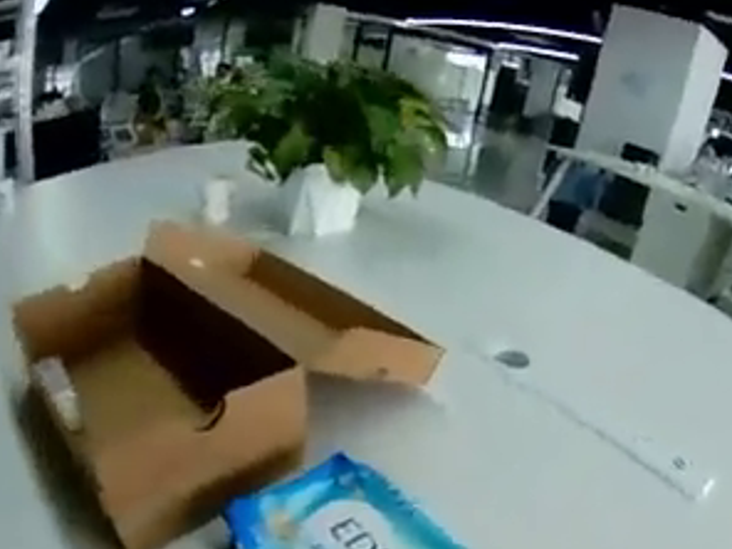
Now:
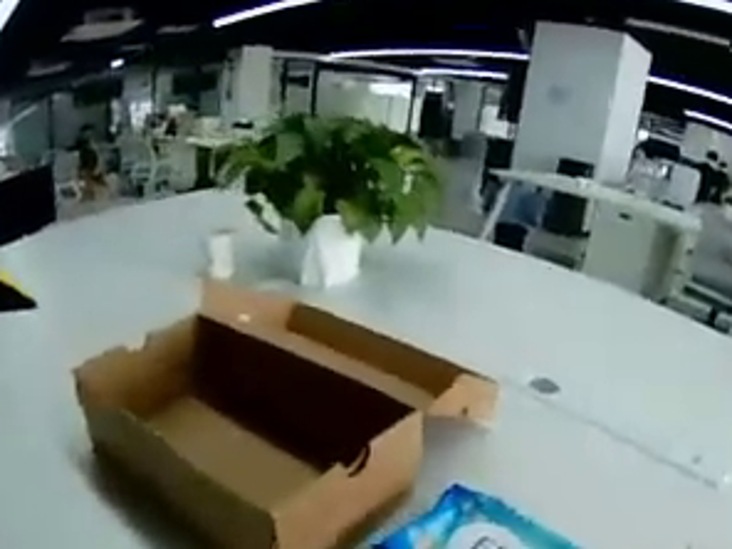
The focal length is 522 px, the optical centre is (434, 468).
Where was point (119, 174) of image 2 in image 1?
[180, 120]
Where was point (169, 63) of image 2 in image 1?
[241, 15]
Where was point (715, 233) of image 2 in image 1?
out of view
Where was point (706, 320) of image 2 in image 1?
out of view
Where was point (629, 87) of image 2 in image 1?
[701, 81]
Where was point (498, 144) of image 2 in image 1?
[565, 124]
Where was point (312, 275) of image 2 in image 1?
[303, 225]
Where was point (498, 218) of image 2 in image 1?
[552, 196]
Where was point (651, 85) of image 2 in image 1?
[725, 82]
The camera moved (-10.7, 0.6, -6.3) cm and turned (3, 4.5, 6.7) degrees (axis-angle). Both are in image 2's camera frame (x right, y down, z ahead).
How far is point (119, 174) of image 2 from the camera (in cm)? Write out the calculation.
Same point in image 1: (180, 120)
Lens distortion: too large to triangulate
Estimated depth ~ 444.9 cm
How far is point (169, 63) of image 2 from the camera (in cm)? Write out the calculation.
Same point in image 1: (241, 15)
Lens distortion: too large to triangulate
Estimated depth ~ 439.1 cm
